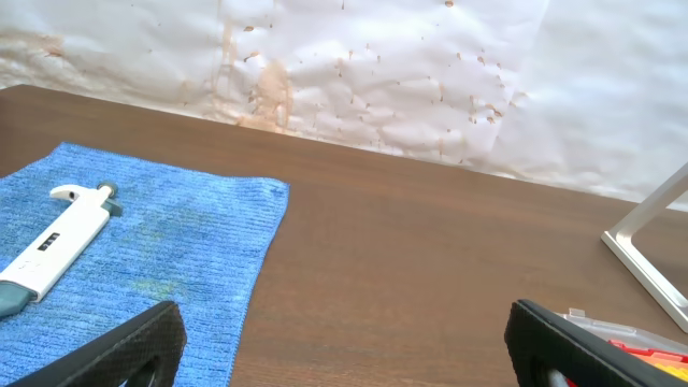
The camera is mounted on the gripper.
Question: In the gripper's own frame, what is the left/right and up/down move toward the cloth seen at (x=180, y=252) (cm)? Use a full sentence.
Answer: To line the gripper up with the cloth seen at (x=180, y=252) in its own frame, it should move 16.1 cm left and 12.0 cm down.

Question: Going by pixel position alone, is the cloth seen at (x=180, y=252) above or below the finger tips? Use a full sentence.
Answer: The cloth seen at (x=180, y=252) appears above the finger tips in the image.

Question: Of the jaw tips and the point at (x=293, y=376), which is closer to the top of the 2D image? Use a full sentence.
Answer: The jaw tips are closer to the top edge than the point at (x=293, y=376).

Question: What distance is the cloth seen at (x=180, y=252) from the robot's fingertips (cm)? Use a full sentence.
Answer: The Euclidean distance from the gripper fingertips to the cloth seen at (x=180, y=252) is 27.5 cm.

